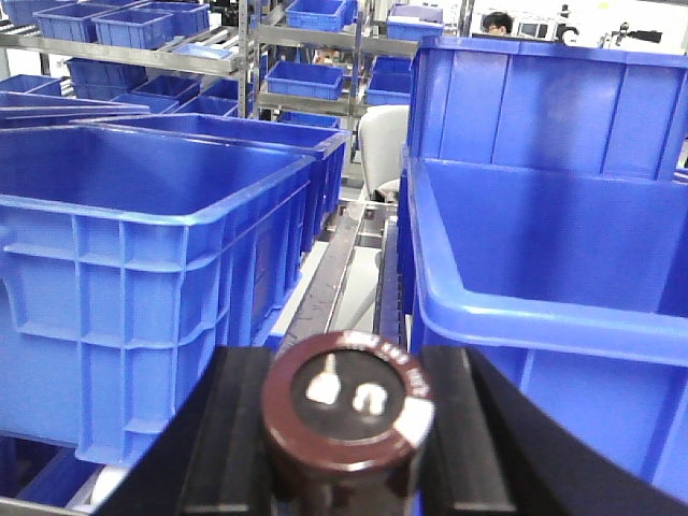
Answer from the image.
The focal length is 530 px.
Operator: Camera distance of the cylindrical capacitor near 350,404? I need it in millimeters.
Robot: 87 millimeters.
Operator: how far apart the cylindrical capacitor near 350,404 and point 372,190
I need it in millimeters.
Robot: 1591 millimeters.
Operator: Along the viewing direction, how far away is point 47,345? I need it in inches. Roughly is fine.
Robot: 13 inches.
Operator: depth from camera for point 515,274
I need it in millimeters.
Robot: 675 millimeters.
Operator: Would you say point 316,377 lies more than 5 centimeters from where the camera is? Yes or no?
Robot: Yes.
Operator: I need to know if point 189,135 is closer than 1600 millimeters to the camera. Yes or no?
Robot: Yes.
